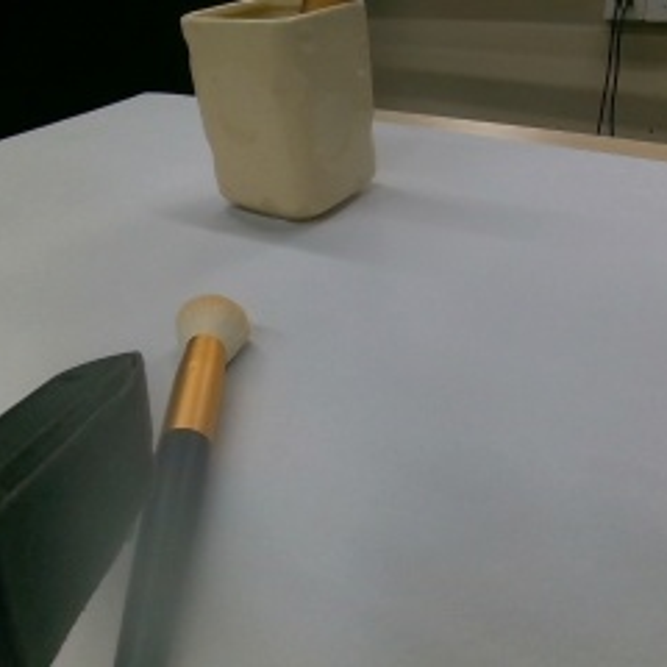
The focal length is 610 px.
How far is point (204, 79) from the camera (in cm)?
32.9
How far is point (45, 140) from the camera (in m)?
0.533
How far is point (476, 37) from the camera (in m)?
1.471
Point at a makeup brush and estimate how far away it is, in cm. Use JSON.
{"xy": [212, 318], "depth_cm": 23.5}
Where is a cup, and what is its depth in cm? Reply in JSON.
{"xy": [276, 56], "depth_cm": 29.7}
